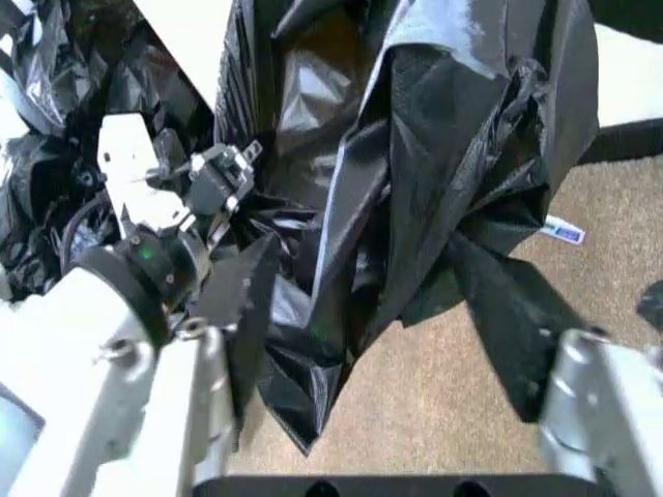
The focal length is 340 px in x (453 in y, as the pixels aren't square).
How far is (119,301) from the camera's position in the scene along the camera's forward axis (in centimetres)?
18.9

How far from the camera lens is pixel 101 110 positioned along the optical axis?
0.67 metres

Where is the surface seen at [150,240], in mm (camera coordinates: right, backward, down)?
(-113, -214, -6)

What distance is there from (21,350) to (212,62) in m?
0.58

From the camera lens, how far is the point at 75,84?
25.11 inches

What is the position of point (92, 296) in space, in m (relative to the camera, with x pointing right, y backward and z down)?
(-0.129, -0.183, 0.018)

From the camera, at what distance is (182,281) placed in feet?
0.73

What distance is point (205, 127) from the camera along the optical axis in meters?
0.73

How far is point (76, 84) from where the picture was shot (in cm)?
63.8

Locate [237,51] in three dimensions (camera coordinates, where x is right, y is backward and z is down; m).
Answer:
(-0.079, -0.292, -0.132)

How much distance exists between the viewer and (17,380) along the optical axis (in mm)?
155

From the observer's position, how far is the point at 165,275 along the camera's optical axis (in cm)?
21.1

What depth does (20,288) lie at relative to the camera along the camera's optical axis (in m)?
0.66
